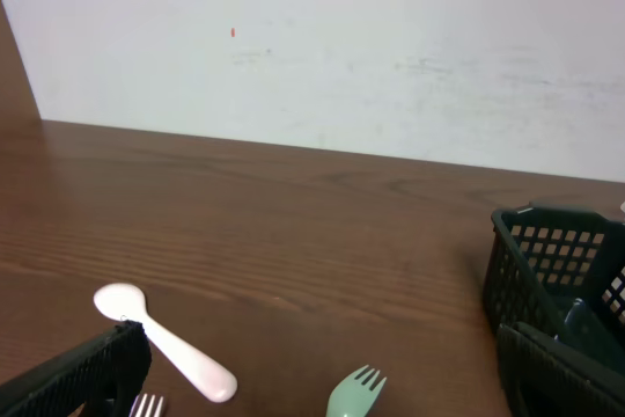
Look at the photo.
**Please identify which of the small white spoon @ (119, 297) and the green fork is closest to the gripper fingertips.**
the green fork

